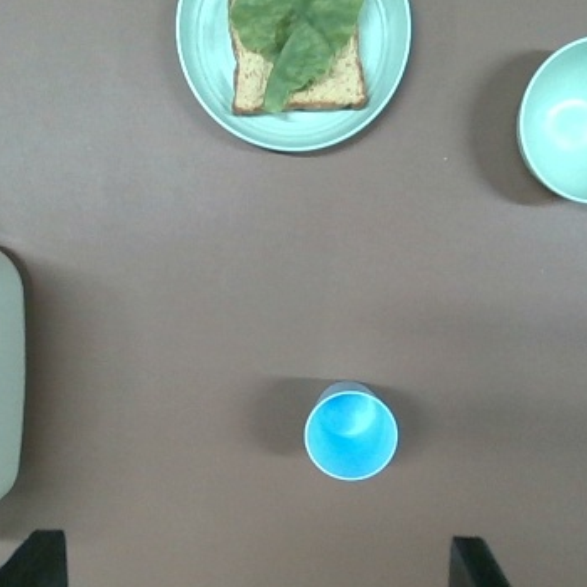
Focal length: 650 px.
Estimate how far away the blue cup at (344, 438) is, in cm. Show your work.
Real size ≈ 8.3 cm
Opposite edges: (317, 466), (381, 402)
Apparent size = √((381 − 317)² + (466 − 402)²) = 91 px
Distance from the camera = focal length × real size ÷ apparent size = 650 × 8.3 ÷ 91 = 59.3 cm
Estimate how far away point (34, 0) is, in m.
0.565
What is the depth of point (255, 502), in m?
0.637
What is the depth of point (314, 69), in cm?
54.4
